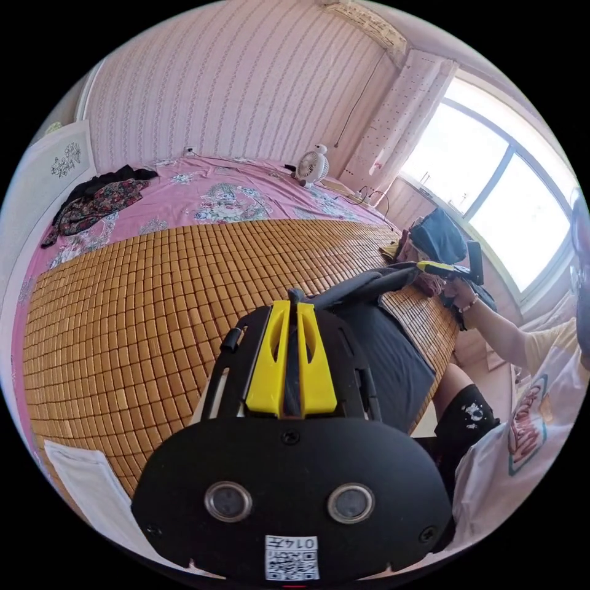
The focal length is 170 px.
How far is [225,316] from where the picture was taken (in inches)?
12.25

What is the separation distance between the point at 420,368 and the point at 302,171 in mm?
1161

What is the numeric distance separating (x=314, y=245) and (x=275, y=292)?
0.259 metres

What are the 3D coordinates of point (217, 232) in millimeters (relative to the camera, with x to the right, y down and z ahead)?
(-232, -197, 446)

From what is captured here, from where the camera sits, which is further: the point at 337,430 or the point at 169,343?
the point at 169,343

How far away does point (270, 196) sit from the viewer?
2.276 feet

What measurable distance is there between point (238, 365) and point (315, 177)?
1.099 m

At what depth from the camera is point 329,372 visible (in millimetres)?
73

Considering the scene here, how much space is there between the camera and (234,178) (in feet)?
2.407

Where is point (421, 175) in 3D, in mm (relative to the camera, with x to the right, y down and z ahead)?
(1227, -1237, 1165)

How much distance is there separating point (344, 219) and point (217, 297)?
2.427 feet

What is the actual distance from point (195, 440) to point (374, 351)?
405mm

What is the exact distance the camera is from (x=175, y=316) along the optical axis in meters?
0.270

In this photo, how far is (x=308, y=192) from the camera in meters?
0.879

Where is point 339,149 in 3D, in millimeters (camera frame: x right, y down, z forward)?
(440, -1588, 1373)

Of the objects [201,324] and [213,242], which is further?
[213,242]

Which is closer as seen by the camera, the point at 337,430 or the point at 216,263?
the point at 337,430

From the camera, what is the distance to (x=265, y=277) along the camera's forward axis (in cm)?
40.5

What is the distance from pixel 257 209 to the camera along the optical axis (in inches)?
23.27

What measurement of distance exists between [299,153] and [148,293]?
5.749 feet

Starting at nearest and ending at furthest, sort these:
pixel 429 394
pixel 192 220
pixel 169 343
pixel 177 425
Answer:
1. pixel 177 425
2. pixel 169 343
3. pixel 429 394
4. pixel 192 220

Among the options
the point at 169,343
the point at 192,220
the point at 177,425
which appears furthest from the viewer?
the point at 192,220

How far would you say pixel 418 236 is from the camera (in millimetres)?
542
